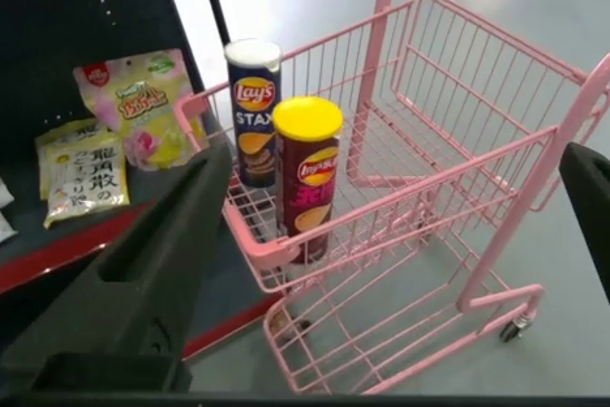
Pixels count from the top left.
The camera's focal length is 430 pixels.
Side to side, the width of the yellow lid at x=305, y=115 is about 66 millimetres.
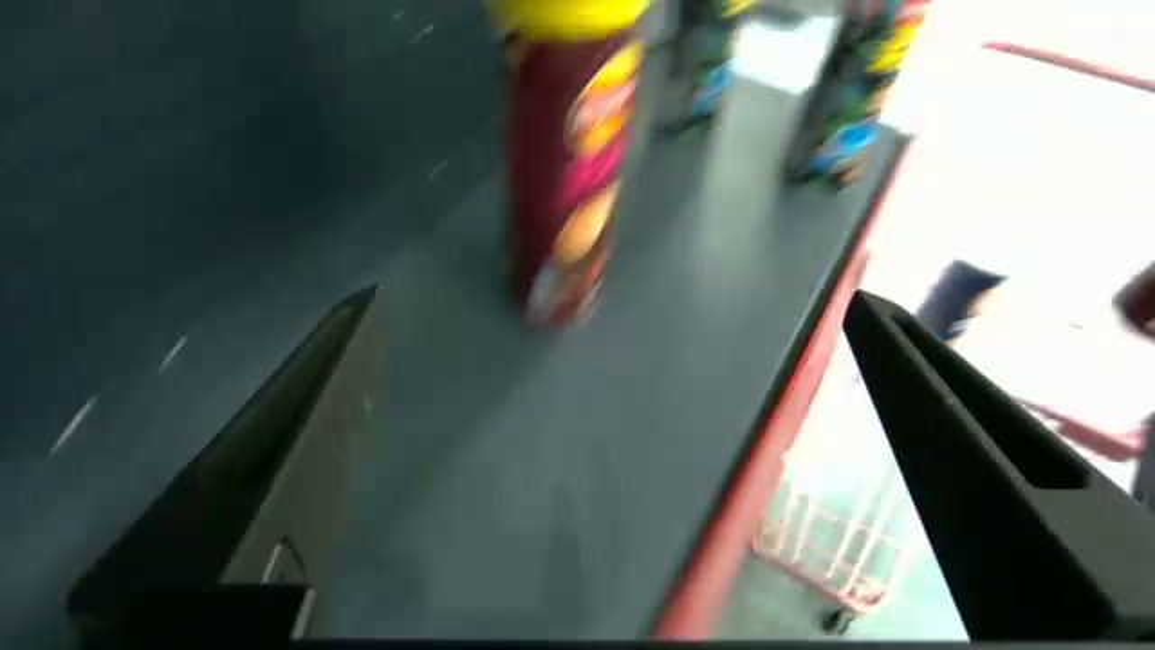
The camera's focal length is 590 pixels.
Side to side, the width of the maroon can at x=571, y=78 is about 61 millimetres.
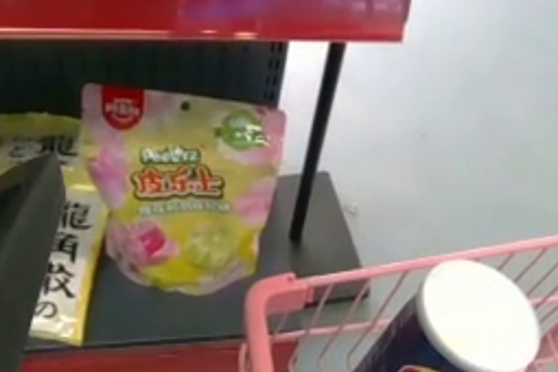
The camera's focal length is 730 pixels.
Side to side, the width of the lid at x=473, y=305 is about 67 millimetres.
